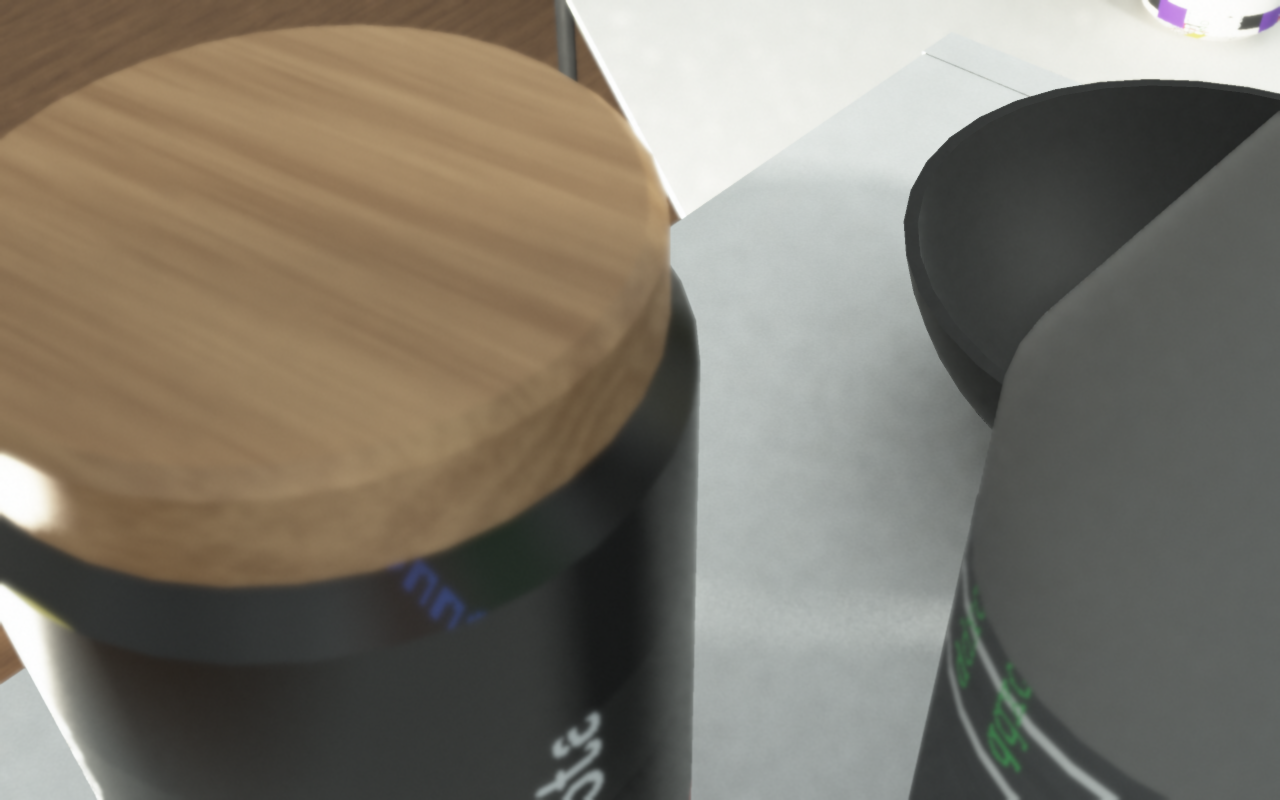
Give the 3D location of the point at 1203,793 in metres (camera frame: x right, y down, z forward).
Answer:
(0.051, 0.036, 0.129)

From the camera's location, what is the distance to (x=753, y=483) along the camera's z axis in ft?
1.033

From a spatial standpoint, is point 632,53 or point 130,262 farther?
point 632,53

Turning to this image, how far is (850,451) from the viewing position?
322 millimetres

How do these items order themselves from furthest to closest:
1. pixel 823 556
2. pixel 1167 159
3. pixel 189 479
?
pixel 1167 159 > pixel 823 556 > pixel 189 479

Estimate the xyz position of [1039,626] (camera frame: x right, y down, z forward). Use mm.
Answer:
(38, 22, 136)

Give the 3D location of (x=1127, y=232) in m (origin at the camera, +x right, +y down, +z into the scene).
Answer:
(0.121, -0.041, 0.351)

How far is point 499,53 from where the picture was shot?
16.1 cm

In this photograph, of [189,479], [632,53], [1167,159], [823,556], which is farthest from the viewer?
[632,53]

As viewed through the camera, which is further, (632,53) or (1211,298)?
(632,53)

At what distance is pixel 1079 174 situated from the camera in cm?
34.7

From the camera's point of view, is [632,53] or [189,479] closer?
[189,479]

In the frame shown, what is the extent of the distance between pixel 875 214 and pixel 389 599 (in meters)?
0.281

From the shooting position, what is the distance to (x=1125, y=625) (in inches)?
4.89

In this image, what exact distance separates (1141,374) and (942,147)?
20.8cm

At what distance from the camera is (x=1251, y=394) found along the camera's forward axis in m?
0.115

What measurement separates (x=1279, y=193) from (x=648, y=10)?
64.6 centimetres

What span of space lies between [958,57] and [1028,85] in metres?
0.025

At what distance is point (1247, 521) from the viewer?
11.6 cm

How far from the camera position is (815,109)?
663 millimetres

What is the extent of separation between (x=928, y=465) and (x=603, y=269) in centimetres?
19.9

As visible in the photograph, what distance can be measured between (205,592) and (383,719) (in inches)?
0.83

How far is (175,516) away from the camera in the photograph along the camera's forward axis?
0.384 ft
